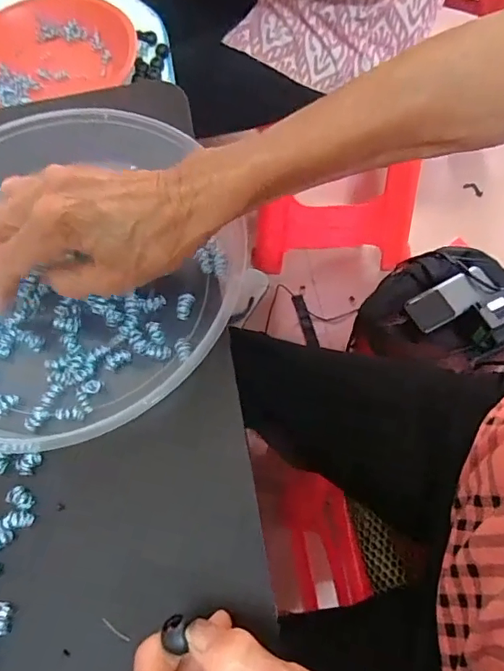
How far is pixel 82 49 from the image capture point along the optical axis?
0.591 meters

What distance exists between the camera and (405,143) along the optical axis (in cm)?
28.7

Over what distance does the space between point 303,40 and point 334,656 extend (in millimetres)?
709

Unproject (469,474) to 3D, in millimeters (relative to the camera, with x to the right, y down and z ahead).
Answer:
(171, 110, 397)

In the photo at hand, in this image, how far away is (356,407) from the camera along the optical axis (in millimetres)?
528

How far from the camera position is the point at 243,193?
0.272 m

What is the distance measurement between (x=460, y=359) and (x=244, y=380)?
346 mm

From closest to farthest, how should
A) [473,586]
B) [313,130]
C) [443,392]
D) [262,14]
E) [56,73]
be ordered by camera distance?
[313,130]
[473,586]
[443,392]
[56,73]
[262,14]

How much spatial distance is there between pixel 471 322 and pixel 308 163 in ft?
1.718

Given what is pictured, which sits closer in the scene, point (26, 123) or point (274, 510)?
point (26, 123)

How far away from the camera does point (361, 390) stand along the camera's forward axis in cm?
53.6

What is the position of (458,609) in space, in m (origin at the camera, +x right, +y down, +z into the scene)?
(0.145, 0.193, 0.353)

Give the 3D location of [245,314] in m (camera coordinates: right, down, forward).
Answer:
(-0.015, -0.049, 1.169)

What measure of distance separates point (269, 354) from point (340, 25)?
44.4cm

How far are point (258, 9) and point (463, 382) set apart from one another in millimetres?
577

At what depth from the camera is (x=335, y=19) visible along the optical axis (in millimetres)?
659

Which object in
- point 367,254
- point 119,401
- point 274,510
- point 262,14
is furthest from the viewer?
point 367,254

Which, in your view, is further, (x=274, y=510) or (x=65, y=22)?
(x=274, y=510)

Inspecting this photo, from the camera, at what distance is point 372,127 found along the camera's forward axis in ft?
0.899

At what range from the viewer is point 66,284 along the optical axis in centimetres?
30.0

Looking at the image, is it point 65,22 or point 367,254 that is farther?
point 367,254

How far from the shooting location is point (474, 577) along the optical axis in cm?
34.4

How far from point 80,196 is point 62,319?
3.52 inches
